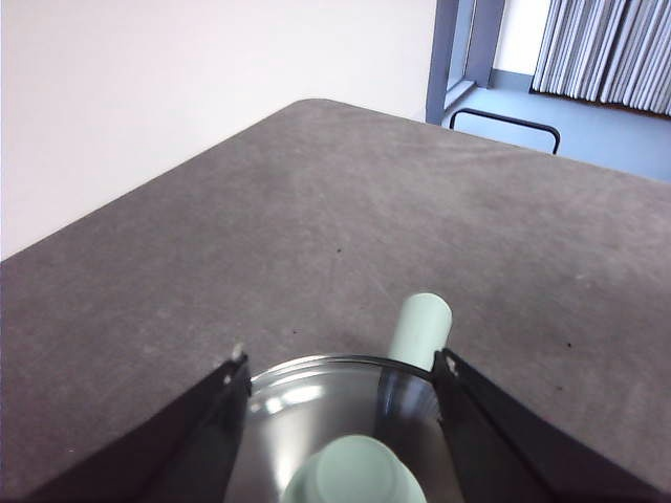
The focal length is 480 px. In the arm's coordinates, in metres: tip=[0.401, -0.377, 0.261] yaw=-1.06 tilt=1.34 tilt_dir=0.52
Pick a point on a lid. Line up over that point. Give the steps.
Lid: at (304, 402)
Going straight down, the gripper lands at: (348, 434)
Gap right in the picture ≈ -0.023 m
Gap up in the picture ≈ 0.060 m
Picture right, in the arm's axes = (cos(yaw), sin(yaw)) = (cos(-1.06), sin(-1.06)) = (0.489, -0.872)
Picture up, in the arm's axes = (-sin(yaw), cos(yaw)) = (0.872, 0.489)
Move = gap right · picture right + gap up · picture up = -0.023 · (0.489, -0.872) + 0.060 · (0.872, 0.489) = (0.041, 0.049) m
Target = tip + move = (0.401, -0.377) + (0.041, 0.049) = (0.442, -0.328) m
Length of the move = √(0.041² + 0.049²) = 0.064 m
Already lined up (within 0.02 m)? 0.064 ≥ 0.02, so no
